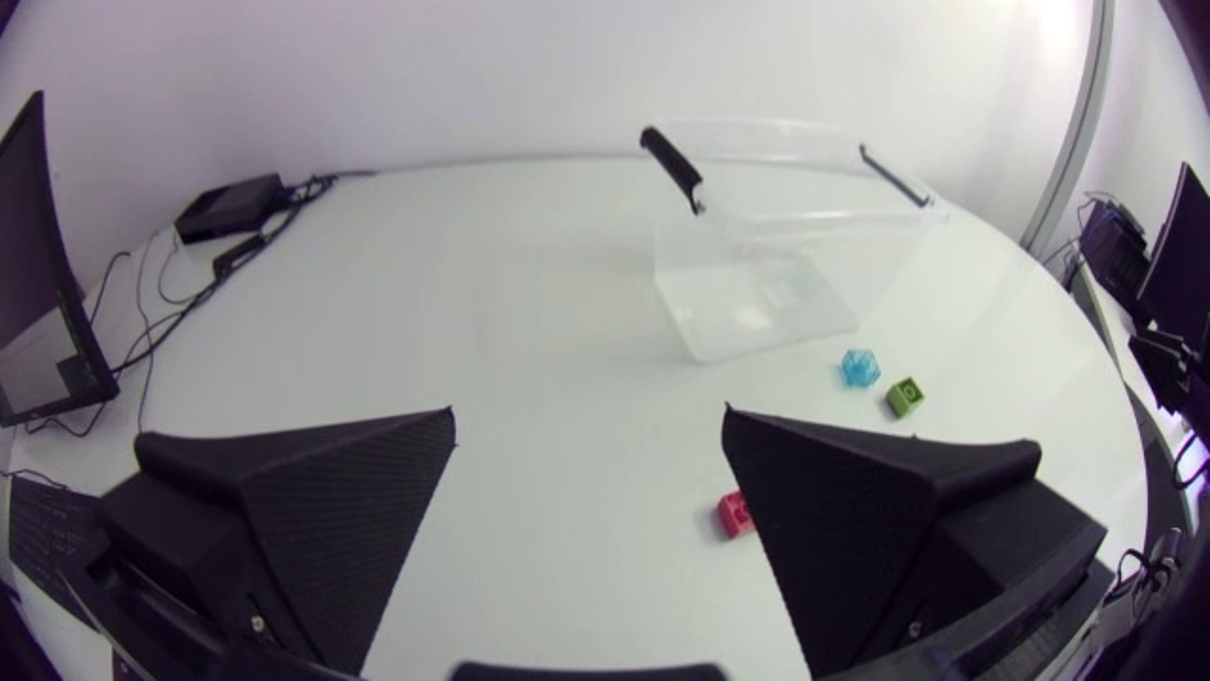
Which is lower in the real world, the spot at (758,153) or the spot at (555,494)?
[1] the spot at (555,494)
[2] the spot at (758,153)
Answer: [1] the spot at (555,494)
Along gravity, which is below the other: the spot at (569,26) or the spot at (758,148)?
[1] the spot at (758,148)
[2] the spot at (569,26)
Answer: [1] the spot at (758,148)
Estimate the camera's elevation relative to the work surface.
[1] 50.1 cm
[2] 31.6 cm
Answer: [2] 31.6 cm
